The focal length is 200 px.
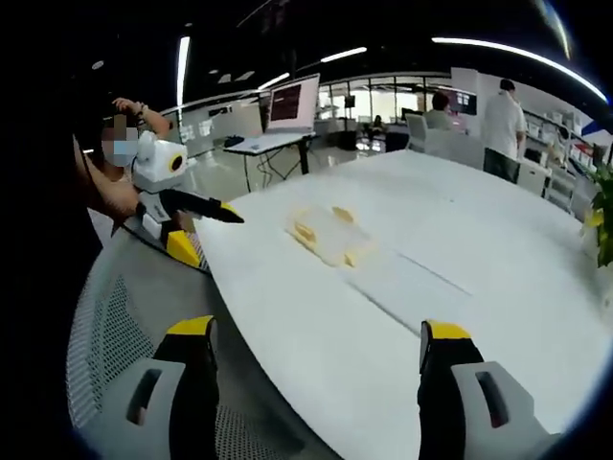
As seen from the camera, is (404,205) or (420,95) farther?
(420,95)

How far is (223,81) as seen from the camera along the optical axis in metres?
4.231

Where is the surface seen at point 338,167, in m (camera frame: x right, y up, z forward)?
(0.100, 0.271, 0.799)

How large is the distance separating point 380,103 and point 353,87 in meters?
0.916

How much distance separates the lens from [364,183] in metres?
0.621

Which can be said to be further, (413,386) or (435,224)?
(435,224)

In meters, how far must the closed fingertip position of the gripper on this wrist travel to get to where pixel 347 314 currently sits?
0.129

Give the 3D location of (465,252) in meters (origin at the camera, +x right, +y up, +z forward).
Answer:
(0.283, -0.036, 0.305)

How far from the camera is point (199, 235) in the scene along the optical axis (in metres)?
0.447

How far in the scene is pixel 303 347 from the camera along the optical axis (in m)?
0.210

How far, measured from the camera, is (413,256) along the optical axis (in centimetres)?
31.9

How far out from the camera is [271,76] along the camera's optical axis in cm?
450.7

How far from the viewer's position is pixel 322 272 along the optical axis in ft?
1.024

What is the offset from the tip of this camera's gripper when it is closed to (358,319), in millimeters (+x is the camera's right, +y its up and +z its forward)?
(45, -53, 107)

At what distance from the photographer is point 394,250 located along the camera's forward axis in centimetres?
33.7

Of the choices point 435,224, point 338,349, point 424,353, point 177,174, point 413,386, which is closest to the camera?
point 424,353

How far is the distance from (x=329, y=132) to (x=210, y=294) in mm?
5293

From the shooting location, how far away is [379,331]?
8.52 inches

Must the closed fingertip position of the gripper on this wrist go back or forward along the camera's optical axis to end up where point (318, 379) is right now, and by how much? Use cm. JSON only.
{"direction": "forward", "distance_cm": 4.6}

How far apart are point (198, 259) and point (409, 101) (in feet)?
19.347

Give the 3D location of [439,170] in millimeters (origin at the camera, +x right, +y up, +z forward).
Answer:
(544, 276, 734)

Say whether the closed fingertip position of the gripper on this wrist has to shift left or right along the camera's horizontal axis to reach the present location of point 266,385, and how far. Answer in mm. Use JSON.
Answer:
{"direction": "left", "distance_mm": 64}

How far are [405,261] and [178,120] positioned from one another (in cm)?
628.4

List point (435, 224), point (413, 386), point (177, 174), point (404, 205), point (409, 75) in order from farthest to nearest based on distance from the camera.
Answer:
point (409, 75)
point (404, 205)
point (435, 224)
point (177, 174)
point (413, 386)

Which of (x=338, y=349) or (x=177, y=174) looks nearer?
(x=338, y=349)

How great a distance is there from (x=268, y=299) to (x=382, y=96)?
5976 mm

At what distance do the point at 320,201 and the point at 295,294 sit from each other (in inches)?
11.89
